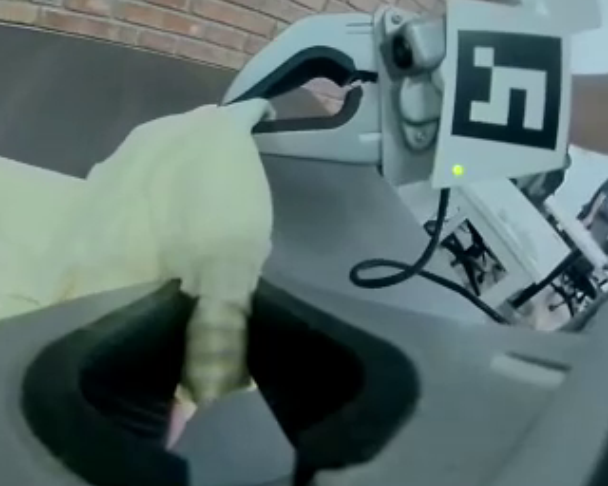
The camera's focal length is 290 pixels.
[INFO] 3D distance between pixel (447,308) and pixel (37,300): 546mm.
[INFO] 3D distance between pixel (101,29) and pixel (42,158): 458mm.
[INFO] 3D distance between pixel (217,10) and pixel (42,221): 636mm.
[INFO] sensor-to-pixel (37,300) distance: 184mm.
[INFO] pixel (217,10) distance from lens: 517mm.
